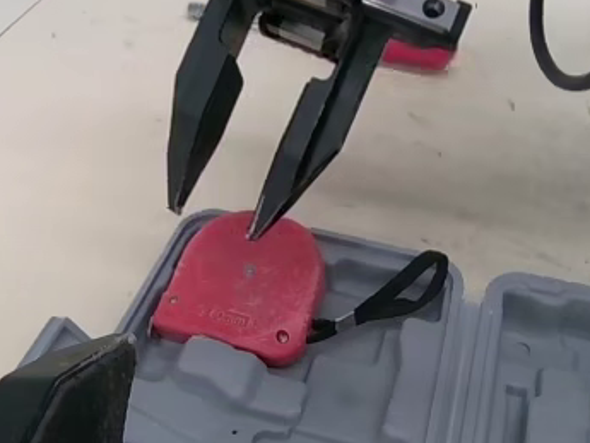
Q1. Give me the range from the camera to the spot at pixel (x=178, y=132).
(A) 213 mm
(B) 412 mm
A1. A

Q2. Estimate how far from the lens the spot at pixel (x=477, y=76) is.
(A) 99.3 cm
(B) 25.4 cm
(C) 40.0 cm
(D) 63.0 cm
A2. C

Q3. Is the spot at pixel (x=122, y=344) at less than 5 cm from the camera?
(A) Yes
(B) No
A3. B

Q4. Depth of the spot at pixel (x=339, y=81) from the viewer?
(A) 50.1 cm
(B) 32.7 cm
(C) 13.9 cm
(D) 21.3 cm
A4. D

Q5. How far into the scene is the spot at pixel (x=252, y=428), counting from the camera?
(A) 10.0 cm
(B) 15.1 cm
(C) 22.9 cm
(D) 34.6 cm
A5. C

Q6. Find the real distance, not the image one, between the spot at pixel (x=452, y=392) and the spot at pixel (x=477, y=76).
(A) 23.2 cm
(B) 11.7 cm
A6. A

